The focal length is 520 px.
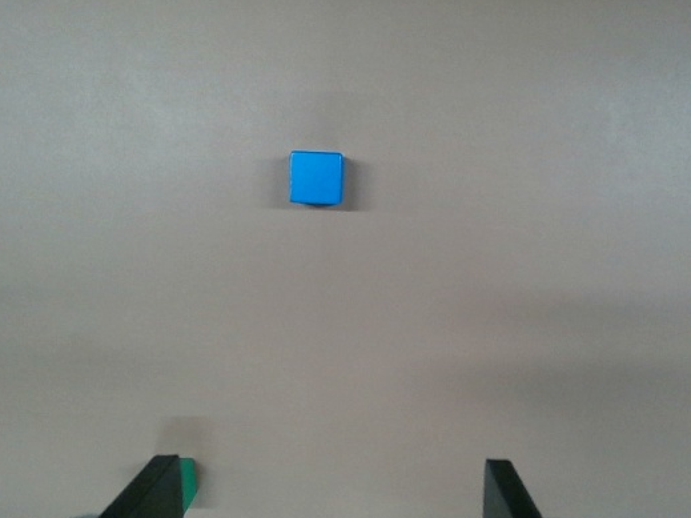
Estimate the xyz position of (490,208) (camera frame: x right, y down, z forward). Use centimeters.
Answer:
(15.5, -5.4, 54.4)

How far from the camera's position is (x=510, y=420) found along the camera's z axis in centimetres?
57.7

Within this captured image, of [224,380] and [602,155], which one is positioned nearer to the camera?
[602,155]

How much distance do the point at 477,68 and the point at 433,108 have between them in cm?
5.9

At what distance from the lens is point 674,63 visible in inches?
20.16

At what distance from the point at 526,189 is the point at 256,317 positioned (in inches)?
12.72

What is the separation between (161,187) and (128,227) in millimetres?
58

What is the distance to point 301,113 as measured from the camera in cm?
54.0

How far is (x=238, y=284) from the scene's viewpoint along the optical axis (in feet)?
1.871

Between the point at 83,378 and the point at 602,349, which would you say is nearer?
the point at 602,349

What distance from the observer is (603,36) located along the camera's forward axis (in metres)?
0.512

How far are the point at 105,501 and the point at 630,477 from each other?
0.630 m

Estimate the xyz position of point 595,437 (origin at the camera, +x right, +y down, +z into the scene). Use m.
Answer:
(0.292, 0.208, 0.574)

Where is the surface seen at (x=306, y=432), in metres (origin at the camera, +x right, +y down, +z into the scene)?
(-0.045, 0.201, 0.592)

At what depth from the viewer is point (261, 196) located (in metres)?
0.555

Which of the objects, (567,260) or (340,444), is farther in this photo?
(340,444)

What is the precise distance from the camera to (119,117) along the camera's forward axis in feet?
1.807

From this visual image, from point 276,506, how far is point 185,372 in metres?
0.197

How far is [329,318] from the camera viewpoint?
1.872 feet

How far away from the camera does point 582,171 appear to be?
53.3 cm

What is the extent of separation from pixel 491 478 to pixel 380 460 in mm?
472
